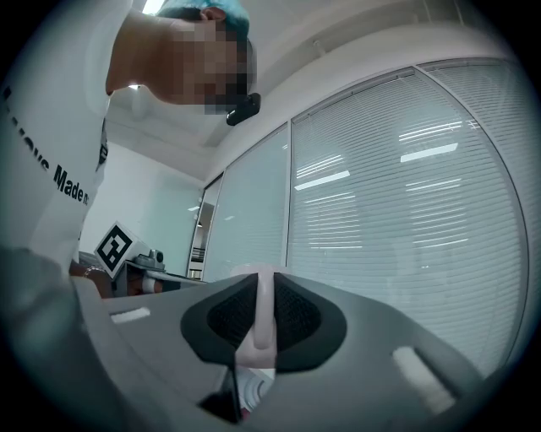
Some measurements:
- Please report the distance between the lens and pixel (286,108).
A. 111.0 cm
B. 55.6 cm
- A
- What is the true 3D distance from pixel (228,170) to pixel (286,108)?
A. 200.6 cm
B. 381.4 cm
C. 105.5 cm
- C
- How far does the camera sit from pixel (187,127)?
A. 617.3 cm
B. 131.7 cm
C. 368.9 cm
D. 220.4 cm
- D
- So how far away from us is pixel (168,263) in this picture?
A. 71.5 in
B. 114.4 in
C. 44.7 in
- A
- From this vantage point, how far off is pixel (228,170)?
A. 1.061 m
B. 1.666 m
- B
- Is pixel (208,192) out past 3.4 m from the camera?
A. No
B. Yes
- A
